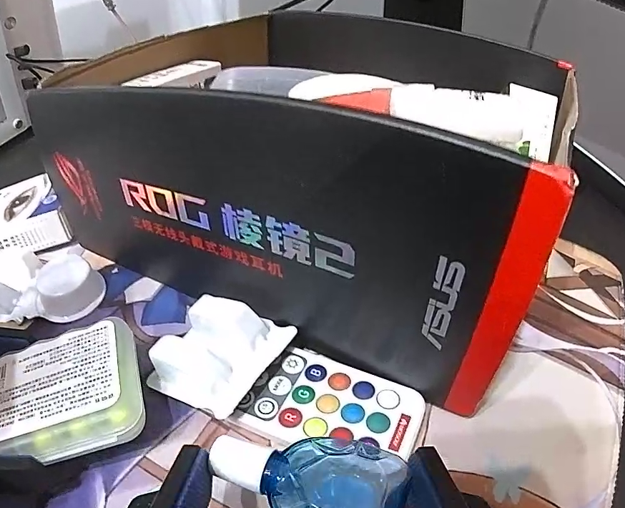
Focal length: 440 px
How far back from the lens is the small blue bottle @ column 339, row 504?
0.10 meters
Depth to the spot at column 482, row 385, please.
0.14 meters
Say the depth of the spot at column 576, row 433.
0.15 meters
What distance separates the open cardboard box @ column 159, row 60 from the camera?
0.26 meters
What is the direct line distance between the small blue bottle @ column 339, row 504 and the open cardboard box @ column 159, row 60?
0.28 meters
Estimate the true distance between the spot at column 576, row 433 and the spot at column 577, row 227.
0.18 meters
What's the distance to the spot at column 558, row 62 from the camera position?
0.25 meters
